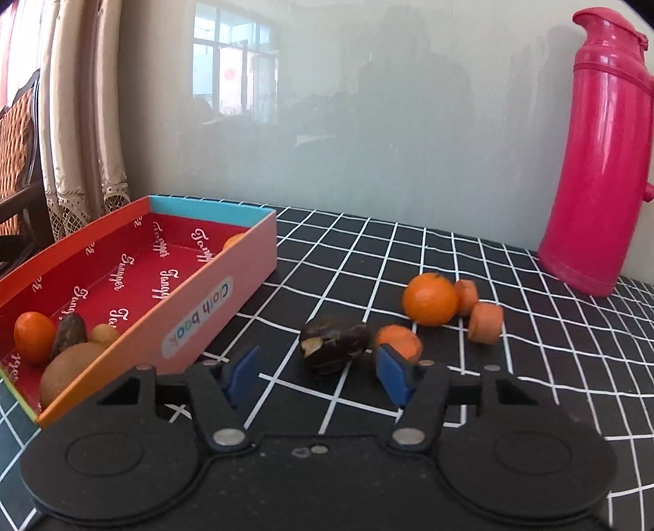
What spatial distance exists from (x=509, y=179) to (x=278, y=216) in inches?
13.38

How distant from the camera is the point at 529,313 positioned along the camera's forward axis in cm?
24.3

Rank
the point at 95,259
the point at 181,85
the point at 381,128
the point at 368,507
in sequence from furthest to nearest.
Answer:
1. the point at 181,85
2. the point at 381,128
3. the point at 95,259
4. the point at 368,507

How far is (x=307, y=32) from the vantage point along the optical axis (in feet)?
1.130

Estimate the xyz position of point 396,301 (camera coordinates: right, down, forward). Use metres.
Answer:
(0.065, 0.021, 0.256)

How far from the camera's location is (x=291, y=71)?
0.385m

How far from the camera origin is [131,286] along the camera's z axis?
9.73 inches

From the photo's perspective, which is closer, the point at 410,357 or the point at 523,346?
the point at 410,357

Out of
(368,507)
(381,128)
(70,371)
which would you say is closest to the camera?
(368,507)

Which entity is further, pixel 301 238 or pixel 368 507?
pixel 301 238

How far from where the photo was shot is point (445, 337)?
217mm

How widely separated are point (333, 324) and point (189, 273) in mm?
168

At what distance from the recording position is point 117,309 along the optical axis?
218mm

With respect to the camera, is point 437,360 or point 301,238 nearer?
point 437,360

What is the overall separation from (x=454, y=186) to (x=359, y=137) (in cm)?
15.5

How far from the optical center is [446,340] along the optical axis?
213 mm

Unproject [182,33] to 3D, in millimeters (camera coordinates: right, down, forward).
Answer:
(-259, -457, 384)

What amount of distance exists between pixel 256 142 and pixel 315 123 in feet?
0.350

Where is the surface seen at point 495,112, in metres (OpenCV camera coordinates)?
(0.242, -0.229, 0.323)

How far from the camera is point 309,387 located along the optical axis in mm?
176

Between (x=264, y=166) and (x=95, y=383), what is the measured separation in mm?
438

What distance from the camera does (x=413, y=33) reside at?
30.5cm

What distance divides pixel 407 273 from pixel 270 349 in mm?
163
